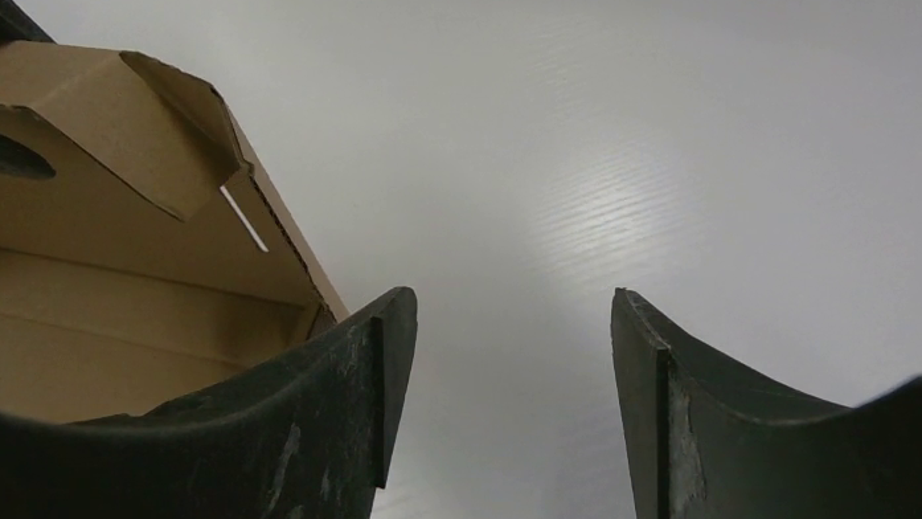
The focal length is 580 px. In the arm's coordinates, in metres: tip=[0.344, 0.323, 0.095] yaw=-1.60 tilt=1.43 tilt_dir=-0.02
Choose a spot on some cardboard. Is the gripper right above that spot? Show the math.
Cardboard: pixel (143, 277)
Where the gripper would land: (532, 396)
Gap right in the image ≈ -0.179 m
Gap up in the image ≈ 0.056 m
Image right, in the arm's axes = (cos(yaw), sin(yaw)) = (cos(-1.60), sin(-1.60)) = (-0.029, -1.000)
Image up, in the arm's axes = (-sin(yaw), cos(yaw)) = (1.000, -0.029)
Move = gap right × image right + gap up × image up = -0.179 × (-0.029, -1.000) + 0.056 × (1.000, -0.029) = (0.061, 0.177) m
Goal = tip + move = (0.344, 0.323) + (0.061, 0.177) = (0.405, 0.500) m
Distance to move = √(0.061² + 0.177²) = 0.187 m
Lined up (within 0.02 m)? 0.187 ≥ 0.02, so no
